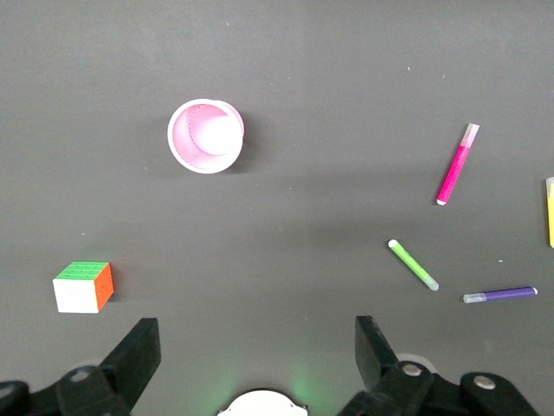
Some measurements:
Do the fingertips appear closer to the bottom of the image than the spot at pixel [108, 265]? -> yes
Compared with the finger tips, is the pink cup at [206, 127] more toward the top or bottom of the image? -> top
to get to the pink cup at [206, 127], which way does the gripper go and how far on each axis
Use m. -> 0.100 metres to the left, then 0.157 metres up, then 0.351 metres forward
